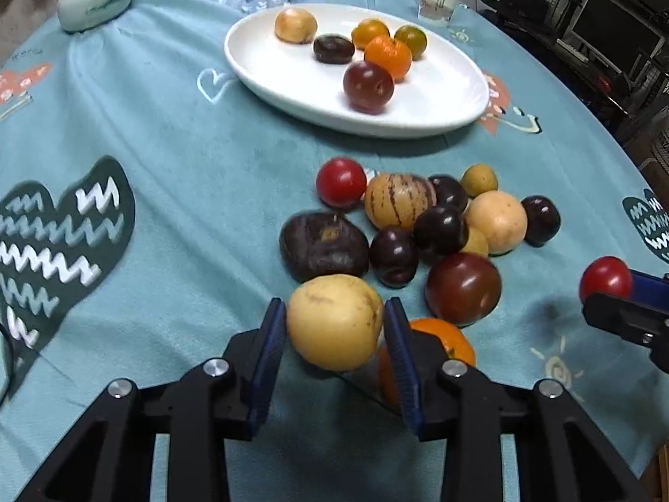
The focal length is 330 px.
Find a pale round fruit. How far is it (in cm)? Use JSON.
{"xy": [332, 313], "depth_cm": 10.5}
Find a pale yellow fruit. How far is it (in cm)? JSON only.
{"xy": [477, 180], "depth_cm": 21.7}
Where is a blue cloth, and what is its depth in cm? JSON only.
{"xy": [335, 492], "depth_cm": 10.9}
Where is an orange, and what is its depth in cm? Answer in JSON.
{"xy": [388, 52], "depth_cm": 27.2}
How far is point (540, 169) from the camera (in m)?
0.263
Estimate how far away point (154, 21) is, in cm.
35.0
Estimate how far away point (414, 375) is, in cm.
7.7
